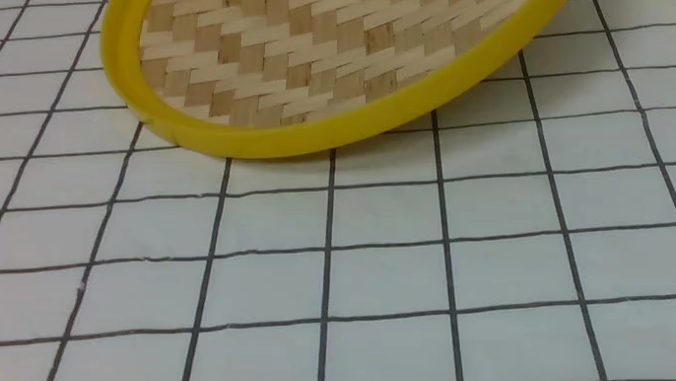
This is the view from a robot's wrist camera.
| sensor-to-pixel (16, 131) distance | 45 centimeters |
| pixel (549, 248) distance from viewpoint | 34 centimeters |
| pixel (339, 351) vs pixel (186, 251) nearer camera | pixel (339, 351) |
| camera depth of pixel (157, 309) | 34 centimeters |
